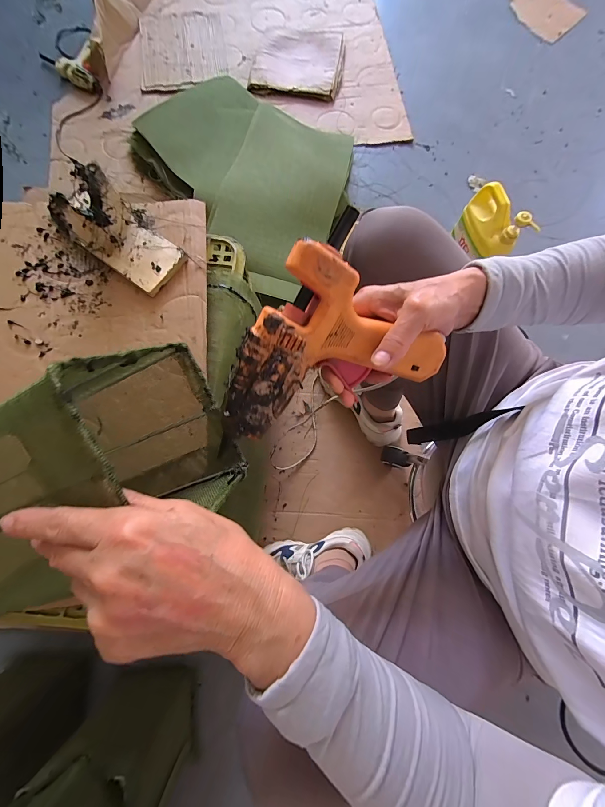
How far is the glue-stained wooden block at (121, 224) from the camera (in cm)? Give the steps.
Edges: (70, 161), (178, 269)
Physical span ≈ 20.4 cm
Span in the image = √((178 − 70)² + (269 − 161)²) = 153 px
Focal length ≈ 310 px
Depth = focal length × physical span ÷ span in the image = 310 × 20.4 ÷ 153 = 41.3 cm
